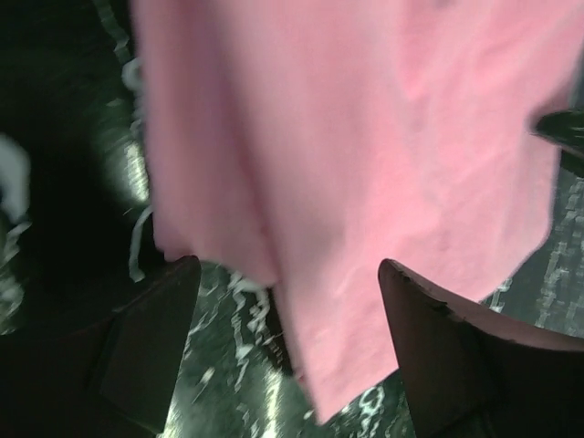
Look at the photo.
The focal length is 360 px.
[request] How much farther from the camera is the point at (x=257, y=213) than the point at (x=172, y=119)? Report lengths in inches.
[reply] 0.9
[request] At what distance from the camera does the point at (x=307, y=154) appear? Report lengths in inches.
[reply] 5.9
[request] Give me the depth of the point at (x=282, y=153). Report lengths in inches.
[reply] 5.7
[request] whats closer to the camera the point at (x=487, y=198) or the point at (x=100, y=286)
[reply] point at (x=100, y=286)
